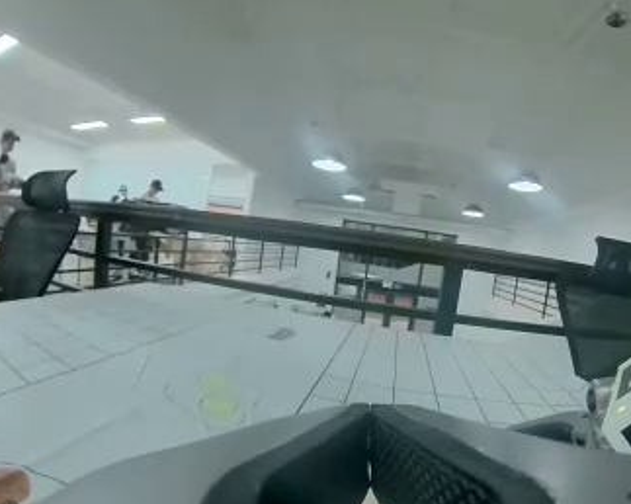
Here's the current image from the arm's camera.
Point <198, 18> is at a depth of 258 cm.
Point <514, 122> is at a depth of 324 cm.
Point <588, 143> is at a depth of 287 cm.
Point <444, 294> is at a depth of 86 cm.
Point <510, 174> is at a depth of 439 cm.
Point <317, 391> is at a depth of 40 cm.
